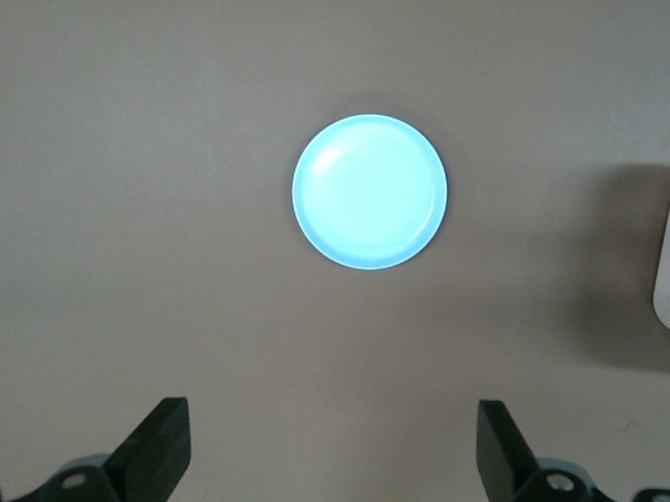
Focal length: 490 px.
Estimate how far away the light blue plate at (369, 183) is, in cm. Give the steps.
True size: about 18.5 cm
Edge pixels: (369, 115), (369, 269)
Size in the image = 269 - 115 = 154 px
Depth = focal length * true size / size in the image = 490 * 18.5 / 154 = 58.9 cm
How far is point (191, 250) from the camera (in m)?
0.623
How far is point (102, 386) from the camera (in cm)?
65.1
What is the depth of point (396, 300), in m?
0.622
